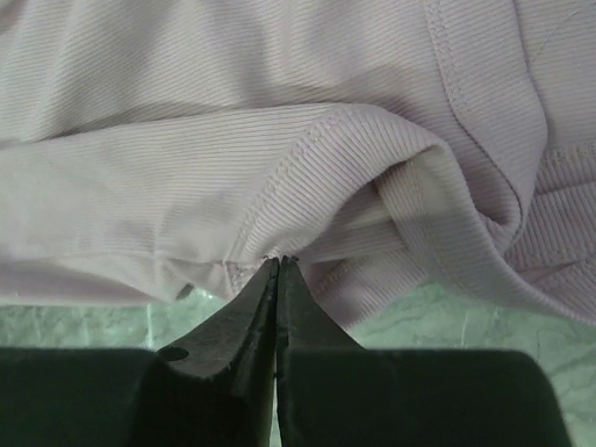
need distance the spot at pixel (584, 114) to the spot at pixel (318, 323)
Report lengths in millimeters.
Answer: Somewhere around 106 mm.
how far is the spot at pixel (533, 189) from the spot at pixel (185, 300) in real life
Report lengths in millimeters.
Answer: Estimated: 149 mm.
The spot at pixel (264, 48) and the spot at pixel (346, 154): distance (millimeters)?
Answer: Looks like 47 mm.
Is it the case that the spot at pixel (584, 114) lies farther from the camera than the spot at pixel (105, 341)? True or false?
Answer: false
Would you say the spot at pixel (318, 323) sits under 40 mm away from the camera? True or false?
Answer: false
Which has more distance from the camera: the spot at pixel (533, 189) or the spot at pixel (185, 300)?
Answer: The spot at pixel (185, 300).
